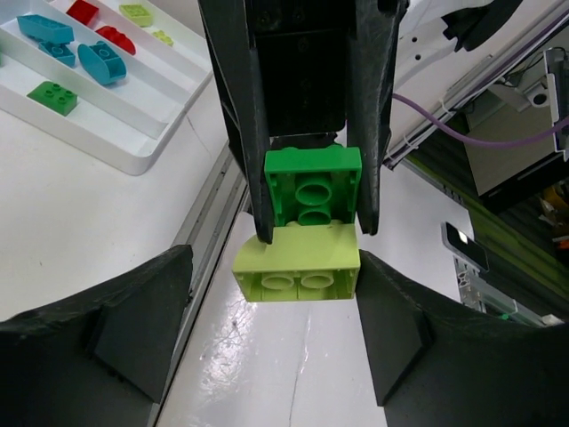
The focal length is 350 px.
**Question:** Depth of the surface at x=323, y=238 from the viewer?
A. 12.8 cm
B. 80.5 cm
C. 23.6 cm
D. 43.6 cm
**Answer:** A.

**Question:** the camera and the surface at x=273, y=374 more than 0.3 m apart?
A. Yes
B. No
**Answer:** A.

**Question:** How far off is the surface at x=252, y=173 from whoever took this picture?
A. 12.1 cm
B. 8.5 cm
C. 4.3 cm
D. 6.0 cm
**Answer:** A.

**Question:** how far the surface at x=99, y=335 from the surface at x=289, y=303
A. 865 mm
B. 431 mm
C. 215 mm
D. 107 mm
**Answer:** B.

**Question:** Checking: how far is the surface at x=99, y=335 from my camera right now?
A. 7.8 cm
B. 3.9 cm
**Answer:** A.

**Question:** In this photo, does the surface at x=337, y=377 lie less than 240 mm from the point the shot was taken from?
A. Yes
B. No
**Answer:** B.

